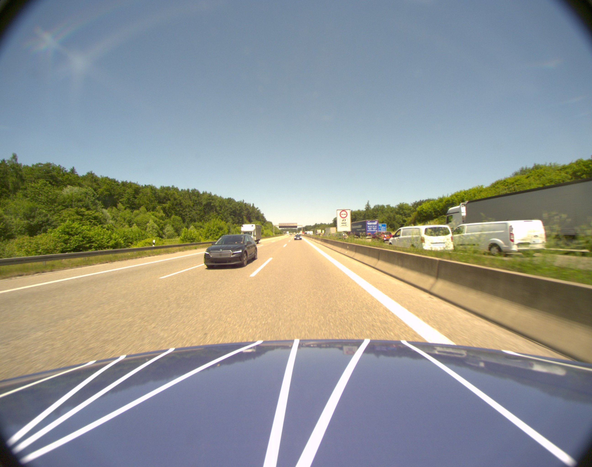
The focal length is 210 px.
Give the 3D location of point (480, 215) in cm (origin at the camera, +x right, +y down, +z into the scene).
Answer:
(1477, -160, 1671)

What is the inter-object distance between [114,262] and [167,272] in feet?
24.6

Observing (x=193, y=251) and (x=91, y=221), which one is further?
(x=91, y=221)

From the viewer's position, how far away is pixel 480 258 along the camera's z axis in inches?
175

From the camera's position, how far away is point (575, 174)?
892 inches

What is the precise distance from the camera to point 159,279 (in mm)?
8338

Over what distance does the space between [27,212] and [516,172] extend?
100513 mm

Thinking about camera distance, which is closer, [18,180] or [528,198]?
[528,198]

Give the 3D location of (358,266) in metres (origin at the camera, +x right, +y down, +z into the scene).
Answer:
(2.92, 1.47, 9.84)

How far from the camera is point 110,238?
84.7ft

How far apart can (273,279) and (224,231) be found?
136 ft

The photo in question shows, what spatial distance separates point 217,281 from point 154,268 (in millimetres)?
5910

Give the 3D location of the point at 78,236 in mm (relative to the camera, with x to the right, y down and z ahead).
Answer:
(-24365, 61, 23141)

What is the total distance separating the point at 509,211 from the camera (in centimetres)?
1441

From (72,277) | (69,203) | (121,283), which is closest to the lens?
(121,283)

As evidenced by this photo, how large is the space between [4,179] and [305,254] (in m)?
114

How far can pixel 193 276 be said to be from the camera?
8.64 m

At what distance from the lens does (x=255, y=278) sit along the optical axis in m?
7.94

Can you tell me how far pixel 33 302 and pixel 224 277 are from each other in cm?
507

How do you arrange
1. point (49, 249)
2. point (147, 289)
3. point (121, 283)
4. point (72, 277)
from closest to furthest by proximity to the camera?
1. point (147, 289)
2. point (121, 283)
3. point (72, 277)
4. point (49, 249)

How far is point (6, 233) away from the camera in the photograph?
2974 cm

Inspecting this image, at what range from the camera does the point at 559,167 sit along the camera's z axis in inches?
996

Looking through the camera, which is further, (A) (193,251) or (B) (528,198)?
(A) (193,251)
